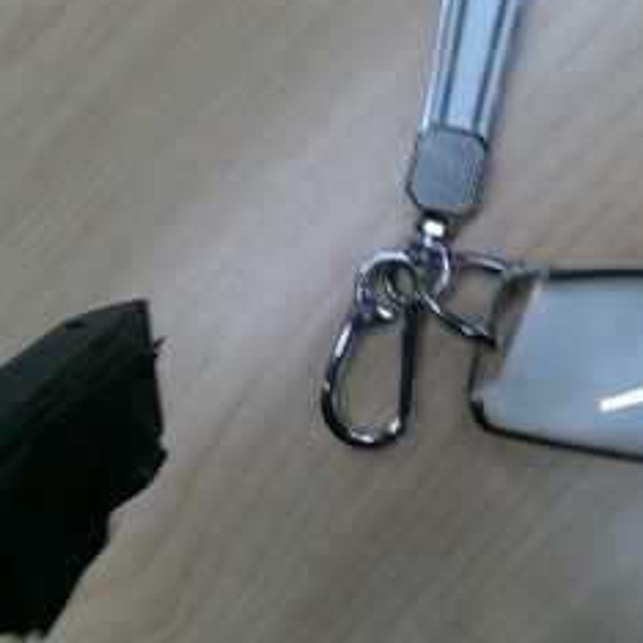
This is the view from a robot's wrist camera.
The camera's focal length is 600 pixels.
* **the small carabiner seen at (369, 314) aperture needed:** 19mm
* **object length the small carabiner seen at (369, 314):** 45mm
